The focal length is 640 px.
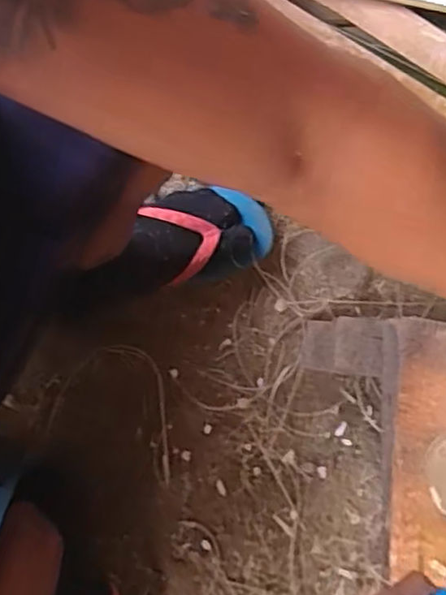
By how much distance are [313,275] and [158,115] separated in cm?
55.1

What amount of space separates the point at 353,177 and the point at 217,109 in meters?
0.07

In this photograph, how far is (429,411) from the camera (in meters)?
0.62

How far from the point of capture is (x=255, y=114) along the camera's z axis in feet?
0.74

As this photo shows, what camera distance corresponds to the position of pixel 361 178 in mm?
263

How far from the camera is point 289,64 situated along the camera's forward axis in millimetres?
223

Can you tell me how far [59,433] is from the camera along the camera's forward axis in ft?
2.40

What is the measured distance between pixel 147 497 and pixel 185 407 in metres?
0.09

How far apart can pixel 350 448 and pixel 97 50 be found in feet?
2.05

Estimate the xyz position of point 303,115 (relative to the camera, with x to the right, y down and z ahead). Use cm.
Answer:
(3.1, -6.9, 23.5)

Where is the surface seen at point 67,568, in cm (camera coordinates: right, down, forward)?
(-14.4, 24.4, 70.4)

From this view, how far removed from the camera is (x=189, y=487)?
73.6 centimetres

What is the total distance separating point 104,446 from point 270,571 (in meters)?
0.21

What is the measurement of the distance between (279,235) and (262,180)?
0.50 metres

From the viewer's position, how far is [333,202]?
0.902 feet

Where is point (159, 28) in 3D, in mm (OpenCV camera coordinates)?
(-21, -85, 191)

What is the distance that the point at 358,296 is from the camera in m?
0.74

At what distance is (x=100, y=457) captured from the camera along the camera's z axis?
734 millimetres
